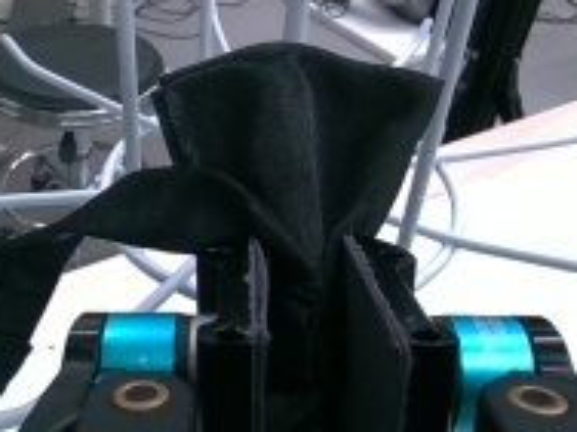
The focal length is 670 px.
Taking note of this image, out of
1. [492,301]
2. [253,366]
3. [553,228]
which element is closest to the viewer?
[253,366]

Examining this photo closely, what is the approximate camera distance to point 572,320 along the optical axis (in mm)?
463

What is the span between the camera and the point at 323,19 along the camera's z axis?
96.65 inches

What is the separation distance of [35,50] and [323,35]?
140.3 cm

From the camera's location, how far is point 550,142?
0.692 metres

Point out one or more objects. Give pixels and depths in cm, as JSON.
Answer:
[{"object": "black cloth strip", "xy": [283, 145], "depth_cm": 8.8}]

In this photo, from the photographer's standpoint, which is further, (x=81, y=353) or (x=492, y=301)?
(x=492, y=301)

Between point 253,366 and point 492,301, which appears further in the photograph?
point 492,301

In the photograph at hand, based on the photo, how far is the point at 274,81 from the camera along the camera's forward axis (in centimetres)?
9.0

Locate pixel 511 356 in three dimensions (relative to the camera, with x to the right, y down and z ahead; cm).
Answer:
(2.7, 1.7, 8.2)

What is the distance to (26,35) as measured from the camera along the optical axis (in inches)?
46.60

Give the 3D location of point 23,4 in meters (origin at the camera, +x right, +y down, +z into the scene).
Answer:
(-0.853, -0.678, 2.106)

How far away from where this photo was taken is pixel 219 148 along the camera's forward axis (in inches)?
3.53

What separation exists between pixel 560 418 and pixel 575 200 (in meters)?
0.558

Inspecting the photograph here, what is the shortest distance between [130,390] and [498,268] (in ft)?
1.514

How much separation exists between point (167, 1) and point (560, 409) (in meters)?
2.613

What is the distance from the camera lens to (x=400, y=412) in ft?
0.253

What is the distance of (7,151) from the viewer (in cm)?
149.7
